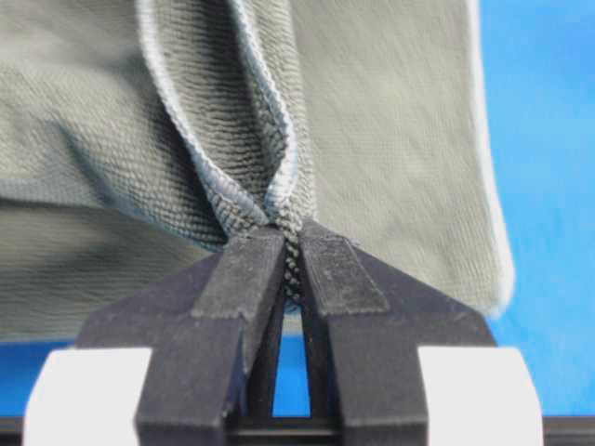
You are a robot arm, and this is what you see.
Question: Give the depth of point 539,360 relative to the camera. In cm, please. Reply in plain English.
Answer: The depth is 23.5 centimetres.

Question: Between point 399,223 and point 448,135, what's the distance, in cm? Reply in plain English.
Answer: Best guess: 4.2 centimetres.

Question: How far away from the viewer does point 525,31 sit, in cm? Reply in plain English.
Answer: Around 26.7 centimetres.

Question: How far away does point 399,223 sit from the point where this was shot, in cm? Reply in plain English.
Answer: It's roughly 22.2 centimetres from the lens.

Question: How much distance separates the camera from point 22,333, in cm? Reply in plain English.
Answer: The depth is 19.9 centimetres.

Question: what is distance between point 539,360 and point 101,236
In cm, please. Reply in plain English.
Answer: Looks like 17.5 centimetres.

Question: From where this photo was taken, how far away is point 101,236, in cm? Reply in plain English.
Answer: I'd say 20.5 centimetres.

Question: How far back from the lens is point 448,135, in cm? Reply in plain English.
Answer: Its depth is about 23.2 centimetres.

